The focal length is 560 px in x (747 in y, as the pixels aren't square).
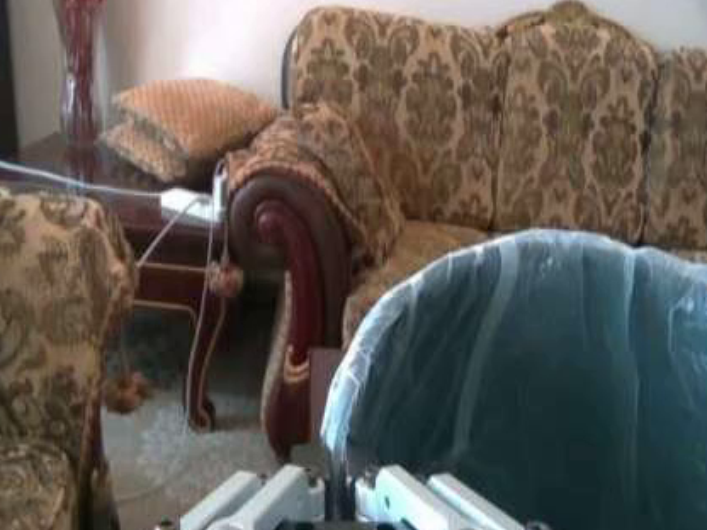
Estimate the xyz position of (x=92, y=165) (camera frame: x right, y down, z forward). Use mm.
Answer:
(-870, -249, 1761)

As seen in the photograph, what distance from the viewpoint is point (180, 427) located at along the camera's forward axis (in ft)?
5.23

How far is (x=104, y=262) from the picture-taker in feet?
2.97

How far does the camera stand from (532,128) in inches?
78.09

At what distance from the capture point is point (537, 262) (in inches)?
10.82

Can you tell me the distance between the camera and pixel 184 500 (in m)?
1.37

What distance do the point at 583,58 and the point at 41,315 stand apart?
5.970 feet

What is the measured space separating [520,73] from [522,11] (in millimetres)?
324

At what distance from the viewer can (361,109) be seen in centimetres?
189.9

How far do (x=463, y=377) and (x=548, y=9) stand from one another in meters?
2.11

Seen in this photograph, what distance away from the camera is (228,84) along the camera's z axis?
1.95 meters

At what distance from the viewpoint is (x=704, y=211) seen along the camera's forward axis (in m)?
2.02

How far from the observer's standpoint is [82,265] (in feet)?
2.88

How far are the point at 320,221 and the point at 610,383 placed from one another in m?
1.16

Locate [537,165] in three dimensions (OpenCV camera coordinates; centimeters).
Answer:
(63.4, -26.1, 198.9)

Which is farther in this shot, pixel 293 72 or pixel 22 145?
pixel 22 145

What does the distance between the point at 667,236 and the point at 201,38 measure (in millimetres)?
1758

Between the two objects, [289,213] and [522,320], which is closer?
[522,320]

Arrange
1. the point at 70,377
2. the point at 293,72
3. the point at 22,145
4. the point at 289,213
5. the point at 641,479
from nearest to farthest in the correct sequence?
the point at 641,479 < the point at 70,377 < the point at 289,213 < the point at 293,72 < the point at 22,145

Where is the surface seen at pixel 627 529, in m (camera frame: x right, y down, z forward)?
(0.127, 0.093, 0.267)

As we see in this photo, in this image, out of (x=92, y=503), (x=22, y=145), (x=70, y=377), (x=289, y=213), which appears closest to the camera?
(x=70, y=377)

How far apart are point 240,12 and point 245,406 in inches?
45.19
